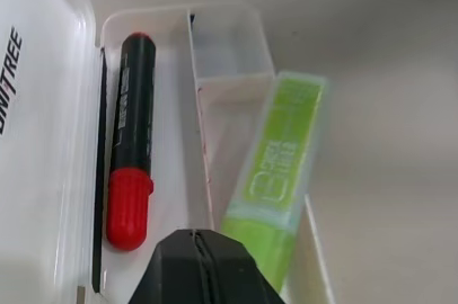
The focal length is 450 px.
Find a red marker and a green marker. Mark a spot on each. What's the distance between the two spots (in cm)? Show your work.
Red marker: at (131, 182), depth ≈ 17.9 cm
Green marker: at (261, 220), depth ≈ 16.2 cm
Difference in the image plane ≈ 5.0 cm
Depth difference = 17.9 − 16.2 = 1.7 cm
Distance = √(difference in the image plane² + depth difference²) = √(5.0² + 1.7²) = 5.3 cm
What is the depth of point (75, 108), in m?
0.194
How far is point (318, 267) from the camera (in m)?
0.159
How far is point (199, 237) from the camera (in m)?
0.090
